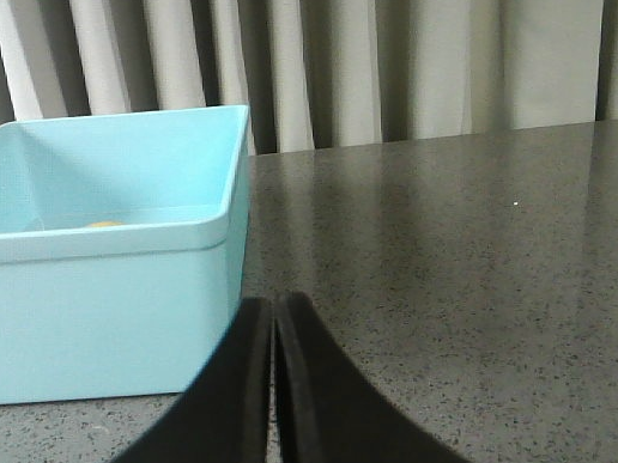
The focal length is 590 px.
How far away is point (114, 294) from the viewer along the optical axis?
0.291m

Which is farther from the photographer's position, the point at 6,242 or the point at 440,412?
the point at 440,412

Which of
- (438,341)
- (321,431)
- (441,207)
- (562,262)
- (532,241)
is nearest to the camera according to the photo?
(321,431)

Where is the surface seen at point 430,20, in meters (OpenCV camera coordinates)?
(0.148, -0.256, 0.705)

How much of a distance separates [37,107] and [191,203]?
0.274 metres

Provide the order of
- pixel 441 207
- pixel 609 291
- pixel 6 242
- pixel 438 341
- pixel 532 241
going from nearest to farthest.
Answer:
pixel 6 242, pixel 438 341, pixel 609 291, pixel 532 241, pixel 441 207

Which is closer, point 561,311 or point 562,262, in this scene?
point 561,311

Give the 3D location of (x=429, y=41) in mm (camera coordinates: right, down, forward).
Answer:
(148, -234, 715)

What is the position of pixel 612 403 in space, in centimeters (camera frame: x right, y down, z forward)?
(14.7, 8.3, 30.2)

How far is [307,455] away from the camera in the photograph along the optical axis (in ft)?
0.234

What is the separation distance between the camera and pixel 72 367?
0.309 meters

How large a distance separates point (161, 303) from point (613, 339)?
0.836 ft

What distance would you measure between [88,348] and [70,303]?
28 mm

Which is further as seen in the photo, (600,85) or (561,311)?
(600,85)

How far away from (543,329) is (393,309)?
0.293ft

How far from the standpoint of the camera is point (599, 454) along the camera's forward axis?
0.895ft

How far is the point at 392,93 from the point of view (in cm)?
76.8

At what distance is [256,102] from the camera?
773 millimetres

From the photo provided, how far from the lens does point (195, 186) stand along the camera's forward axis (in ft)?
1.955

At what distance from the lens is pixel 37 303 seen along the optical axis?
0.955 ft

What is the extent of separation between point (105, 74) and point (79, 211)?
0.212 m

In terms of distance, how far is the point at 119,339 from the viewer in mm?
303

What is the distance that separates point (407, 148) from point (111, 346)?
0.528m
